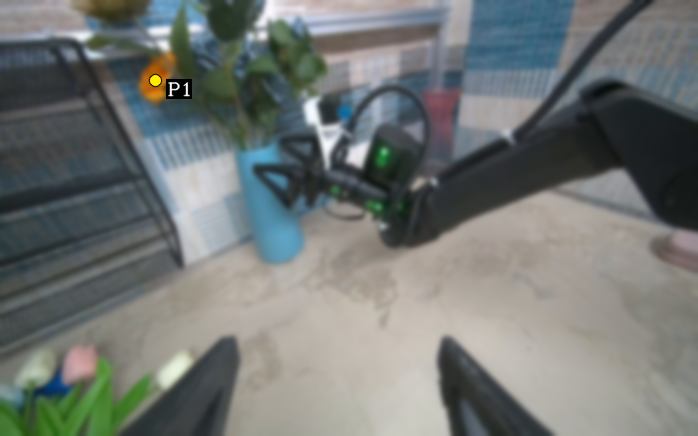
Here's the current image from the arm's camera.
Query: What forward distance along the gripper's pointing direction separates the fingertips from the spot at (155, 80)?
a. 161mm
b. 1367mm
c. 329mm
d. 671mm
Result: c
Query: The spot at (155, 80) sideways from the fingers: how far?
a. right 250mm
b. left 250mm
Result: b
